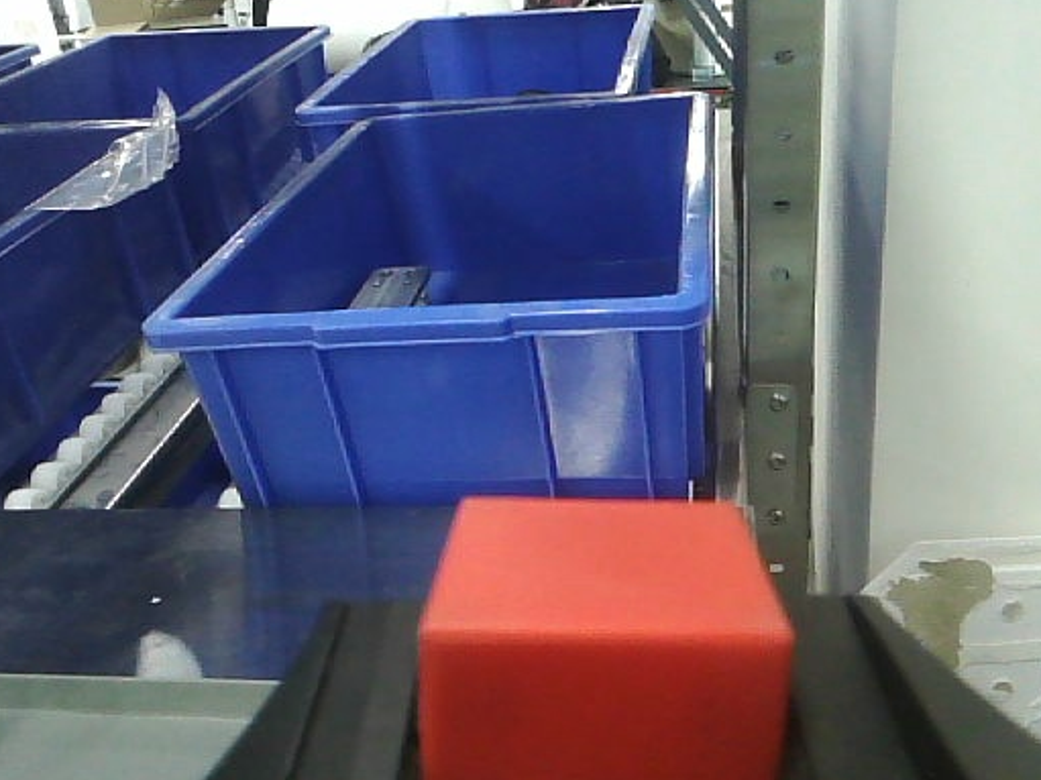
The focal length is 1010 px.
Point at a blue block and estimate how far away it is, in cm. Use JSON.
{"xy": [546, 375], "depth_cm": 61.2}
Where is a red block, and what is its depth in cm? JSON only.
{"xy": [610, 640], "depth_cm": 8.3}
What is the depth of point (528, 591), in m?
0.088
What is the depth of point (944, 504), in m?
0.832
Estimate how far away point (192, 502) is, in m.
0.767
